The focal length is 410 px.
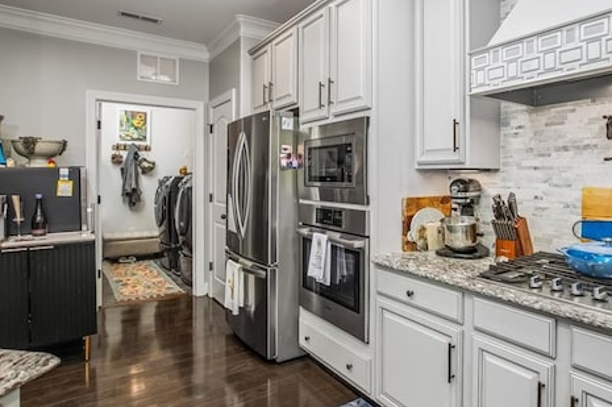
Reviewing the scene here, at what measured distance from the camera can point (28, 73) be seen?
12.8ft

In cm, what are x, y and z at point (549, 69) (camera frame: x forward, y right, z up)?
(155, 101, 55)

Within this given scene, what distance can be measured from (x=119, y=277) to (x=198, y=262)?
1486 millimetres

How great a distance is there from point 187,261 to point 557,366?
457 centimetres

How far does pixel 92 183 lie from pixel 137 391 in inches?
85.0

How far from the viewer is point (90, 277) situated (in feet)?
10.6

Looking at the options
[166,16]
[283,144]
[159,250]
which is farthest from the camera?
[159,250]

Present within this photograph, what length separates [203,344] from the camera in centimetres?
338

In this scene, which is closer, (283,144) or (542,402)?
(542,402)

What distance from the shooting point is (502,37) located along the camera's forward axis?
1758 millimetres

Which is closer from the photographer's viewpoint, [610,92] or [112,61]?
[610,92]

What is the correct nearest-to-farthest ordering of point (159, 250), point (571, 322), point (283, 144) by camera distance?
point (571, 322) → point (283, 144) → point (159, 250)

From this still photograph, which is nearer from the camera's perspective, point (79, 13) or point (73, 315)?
point (73, 315)

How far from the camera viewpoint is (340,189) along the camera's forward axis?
2454mm

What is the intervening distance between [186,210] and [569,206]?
14.6 ft

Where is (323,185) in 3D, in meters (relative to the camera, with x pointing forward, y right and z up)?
(2.62, 0.12, 0.12)

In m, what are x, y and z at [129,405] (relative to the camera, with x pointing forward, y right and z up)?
(2.55, -1.01, -1.17)

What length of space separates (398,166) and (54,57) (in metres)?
3.55

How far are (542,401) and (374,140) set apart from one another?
1.42 meters

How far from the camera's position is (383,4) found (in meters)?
2.23

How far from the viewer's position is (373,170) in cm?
223

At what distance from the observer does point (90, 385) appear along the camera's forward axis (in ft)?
9.23

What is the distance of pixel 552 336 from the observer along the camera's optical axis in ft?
4.59
